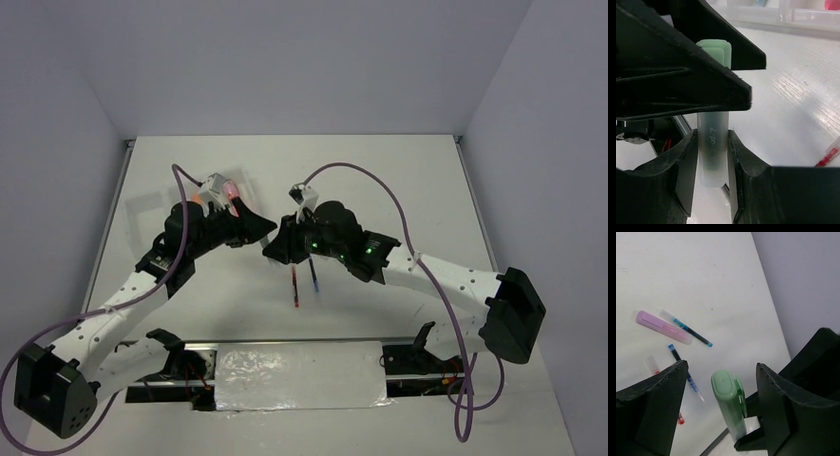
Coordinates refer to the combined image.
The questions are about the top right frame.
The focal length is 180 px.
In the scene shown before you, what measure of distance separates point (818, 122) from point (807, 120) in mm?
17

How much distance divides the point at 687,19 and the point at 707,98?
0.279 feet

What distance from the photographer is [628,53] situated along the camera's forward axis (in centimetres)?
9.4

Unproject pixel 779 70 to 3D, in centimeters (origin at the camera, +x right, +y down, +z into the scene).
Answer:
(9.6, -7.8, 34.9)

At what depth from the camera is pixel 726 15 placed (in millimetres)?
404

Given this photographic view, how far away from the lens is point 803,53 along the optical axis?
0.329 metres

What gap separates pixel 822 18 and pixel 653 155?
49.6 centimetres

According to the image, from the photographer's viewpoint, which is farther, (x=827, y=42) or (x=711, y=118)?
(x=827, y=42)

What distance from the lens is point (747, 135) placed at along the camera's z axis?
1.178ft

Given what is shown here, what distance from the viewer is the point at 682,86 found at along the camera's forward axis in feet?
0.324

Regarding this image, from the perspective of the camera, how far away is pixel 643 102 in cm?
10.8

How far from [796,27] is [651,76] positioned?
0.301 metres

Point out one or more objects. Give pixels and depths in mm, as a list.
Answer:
- green highlighter (713, 126): 131 mm
- translucent tray (809, 18): 296 mm
- red pen (833, 150): 276 mm

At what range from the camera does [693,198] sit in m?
0.394

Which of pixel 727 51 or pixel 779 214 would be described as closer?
pixel 779 214

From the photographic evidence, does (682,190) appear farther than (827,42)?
No

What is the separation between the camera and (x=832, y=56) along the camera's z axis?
30.3 centimetres

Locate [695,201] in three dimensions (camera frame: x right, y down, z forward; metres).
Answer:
(-0.069, 0.192, 0.389)
